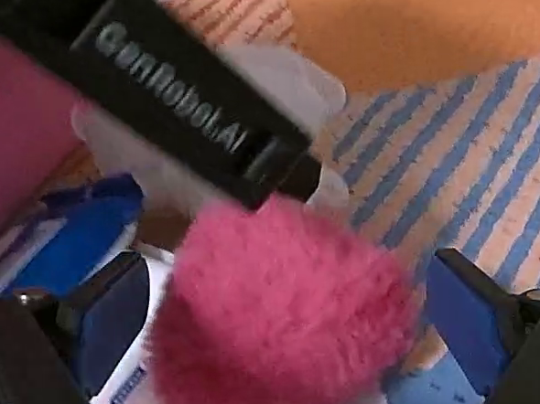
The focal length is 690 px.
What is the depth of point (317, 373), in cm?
14.3
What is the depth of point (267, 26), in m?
0.313
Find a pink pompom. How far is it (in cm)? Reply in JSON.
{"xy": [284, 318], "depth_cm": 14.4}
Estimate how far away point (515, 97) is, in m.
0.249
